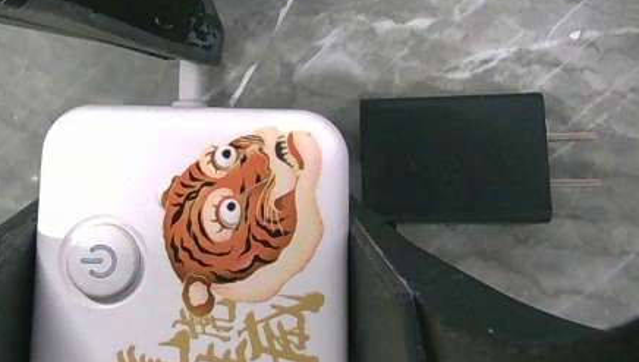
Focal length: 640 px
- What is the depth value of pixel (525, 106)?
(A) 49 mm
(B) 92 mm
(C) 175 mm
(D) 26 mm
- (C)
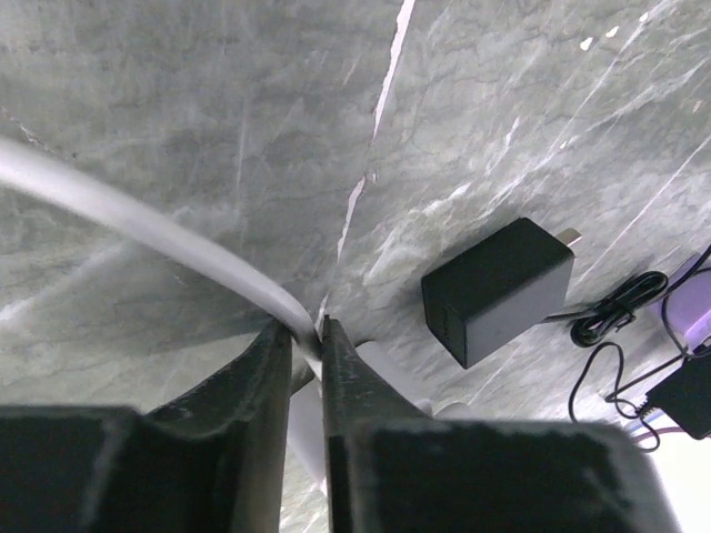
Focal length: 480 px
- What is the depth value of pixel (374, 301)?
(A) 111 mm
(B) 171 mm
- (B)
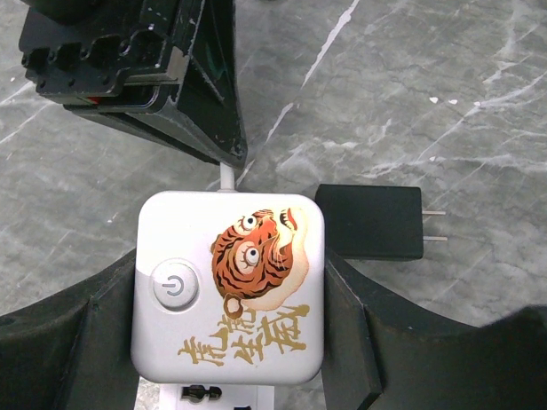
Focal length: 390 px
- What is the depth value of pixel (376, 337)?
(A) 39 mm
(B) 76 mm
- (B)
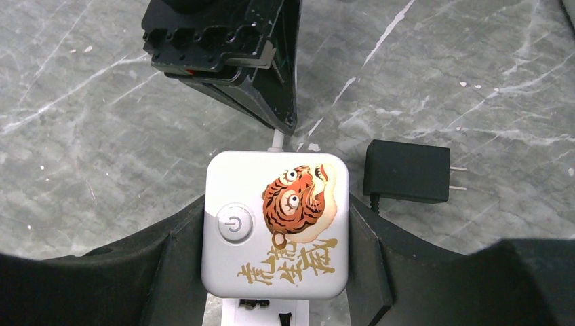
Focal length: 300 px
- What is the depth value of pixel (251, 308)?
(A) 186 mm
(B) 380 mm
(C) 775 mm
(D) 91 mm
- (A)
